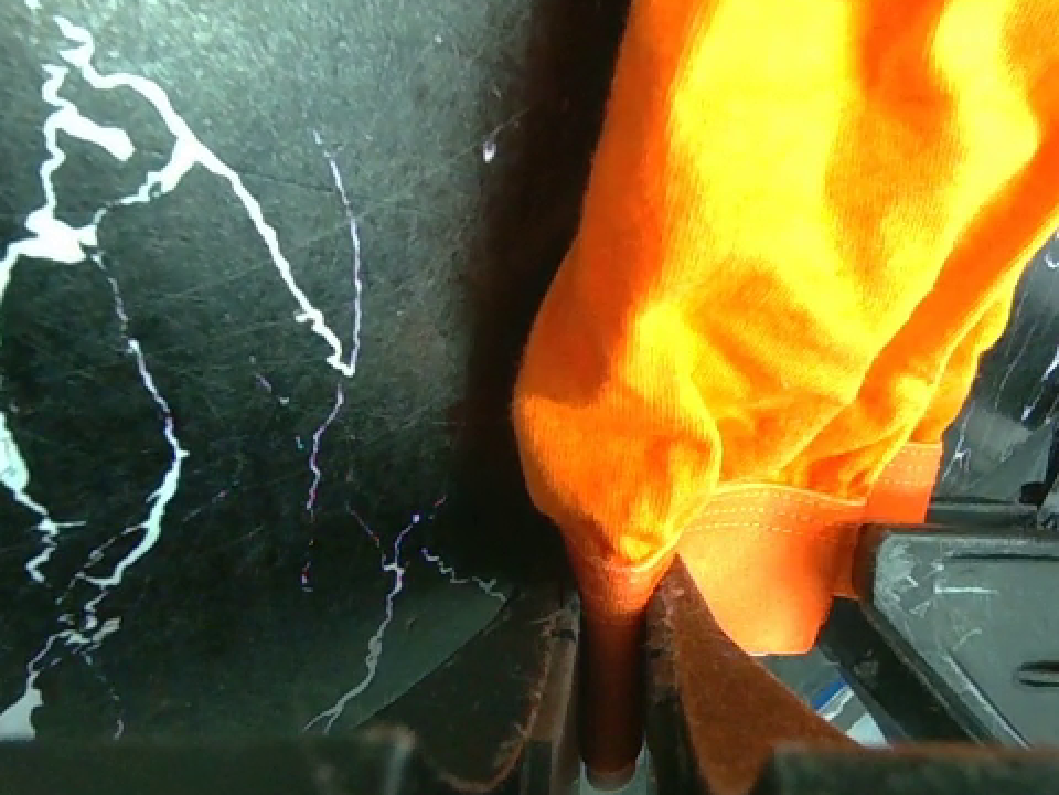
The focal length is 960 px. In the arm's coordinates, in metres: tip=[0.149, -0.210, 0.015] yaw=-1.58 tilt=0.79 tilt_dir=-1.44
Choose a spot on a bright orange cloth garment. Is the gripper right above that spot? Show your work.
Bright orange cloth garment: pixel (888, 58)
Going straight down, the gripper lands at: (584, 536)
Error right in the picture ≈ 0.032 m
Error up in the picture ≈ 0.073 m
Picture right, in the arm's axes = (cos(yaw), sin(yaw)) = (cos(-1.58), sin(-1.58)) = (-0.009, -1.000)
Picture up, in the arm's axes = (-sin(yaw), cos(yaw)) = (1.000, -0.009)
Move = error right × picture right + error up × picture up = 0.032 × (-0.009, -1.000) + 0.073 × (1.000, -0.009) = (0.073, -0.033) m
Target = tip + move = (0.149, -0.210) + (0.073, -0.033) = (0.222, -0.243) m
Distance to move = √(0.073² + (-0.033)²) = 0.080 m
Lined up (within 0.02 m)? 0.080 ≥ 0.02, so no
